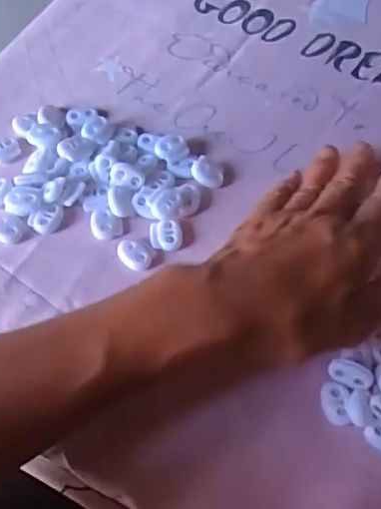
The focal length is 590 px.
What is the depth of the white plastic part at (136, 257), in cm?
35.3
